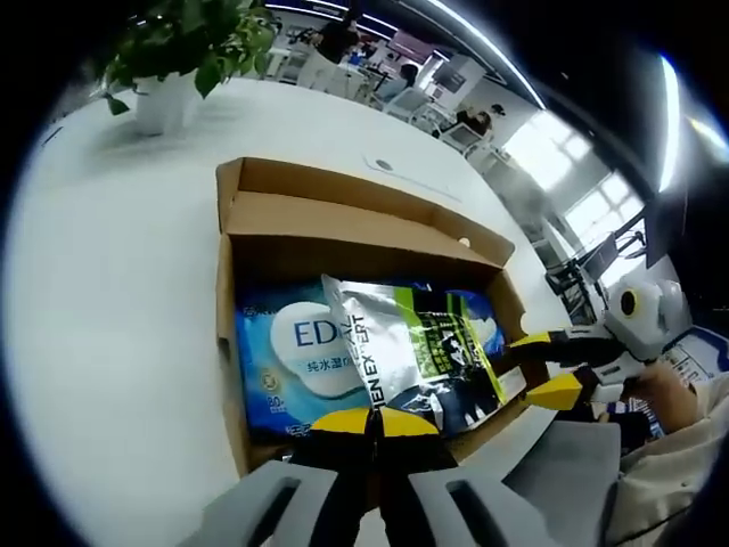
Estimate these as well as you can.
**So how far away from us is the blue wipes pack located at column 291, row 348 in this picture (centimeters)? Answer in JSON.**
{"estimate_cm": 15}

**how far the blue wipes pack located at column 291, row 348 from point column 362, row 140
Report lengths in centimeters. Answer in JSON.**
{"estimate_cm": 54}

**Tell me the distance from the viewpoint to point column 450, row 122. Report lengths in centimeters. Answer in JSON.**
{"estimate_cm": 280}

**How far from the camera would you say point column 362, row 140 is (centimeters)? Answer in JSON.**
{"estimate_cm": 50}

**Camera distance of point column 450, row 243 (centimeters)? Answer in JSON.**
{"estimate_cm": 28}

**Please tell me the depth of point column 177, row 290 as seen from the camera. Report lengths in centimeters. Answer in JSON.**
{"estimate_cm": 16}

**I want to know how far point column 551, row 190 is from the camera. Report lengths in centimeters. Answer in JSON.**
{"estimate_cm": 332}

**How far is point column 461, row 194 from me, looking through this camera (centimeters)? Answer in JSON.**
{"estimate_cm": 62}

